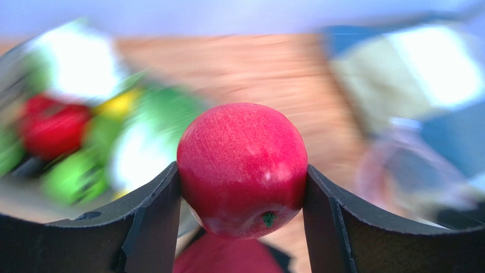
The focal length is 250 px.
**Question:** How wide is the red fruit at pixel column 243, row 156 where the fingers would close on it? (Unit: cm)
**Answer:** Approximately 6.4 cm.

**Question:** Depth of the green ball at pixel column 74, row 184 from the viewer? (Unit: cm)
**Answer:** The depth is 34.7 cm.

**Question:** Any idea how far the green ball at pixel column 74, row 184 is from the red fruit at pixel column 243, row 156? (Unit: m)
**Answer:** Roughly 0.346 m in a straight line.

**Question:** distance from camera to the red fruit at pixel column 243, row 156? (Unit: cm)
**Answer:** It's 10.8 cm away.

